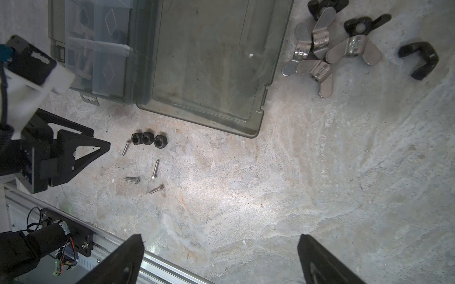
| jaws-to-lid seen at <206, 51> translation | 18 mm to the left / 106 mm up / 225 mm forward |
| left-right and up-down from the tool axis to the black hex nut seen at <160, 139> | 107 mm to the left / 27 mm down |
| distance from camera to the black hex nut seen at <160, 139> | 297 mm |
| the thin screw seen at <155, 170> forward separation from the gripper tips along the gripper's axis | 201 mm |
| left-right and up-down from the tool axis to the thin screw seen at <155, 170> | 121 mm to the left / 81 mm down |
